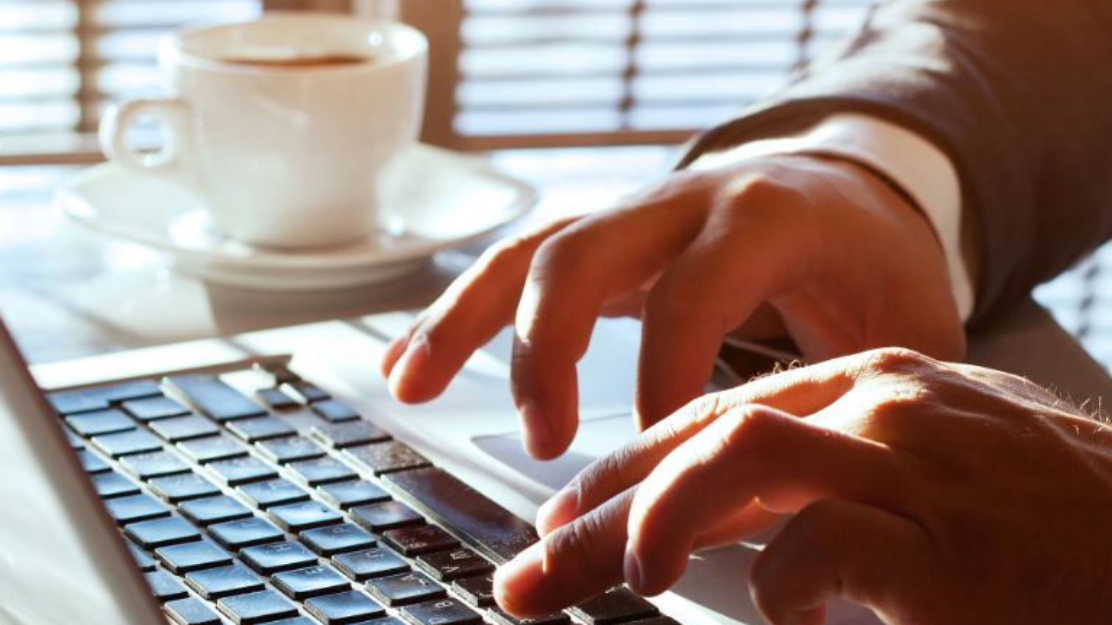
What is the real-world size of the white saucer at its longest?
15.7 centimetres end to end.
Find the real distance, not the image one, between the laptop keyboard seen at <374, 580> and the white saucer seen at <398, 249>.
Close to 30.0 centimetres.
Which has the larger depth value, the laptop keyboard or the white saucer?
Probably the white saucer.
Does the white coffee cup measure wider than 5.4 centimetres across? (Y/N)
Y
